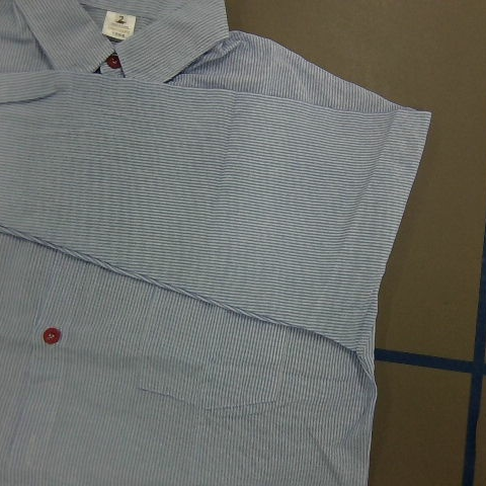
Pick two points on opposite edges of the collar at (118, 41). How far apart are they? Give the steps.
Real size ≈ 15.5 cm
Endpoints: (37, 41), (219, 41)
Size in the image = 219 − 37 = 182 px
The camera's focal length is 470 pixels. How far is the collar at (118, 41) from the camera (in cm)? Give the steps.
Distance = focal length × real size / size in the image = 470 × 15.5 / 182 = 40.0 cm
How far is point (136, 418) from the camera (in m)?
0.373
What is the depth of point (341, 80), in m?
0.428
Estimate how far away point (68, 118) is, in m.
0.399
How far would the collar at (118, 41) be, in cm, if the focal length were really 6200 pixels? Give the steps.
Distance = focal length × real size / size in the image = 6200 × 15.5 / 182 = 528.0 cm
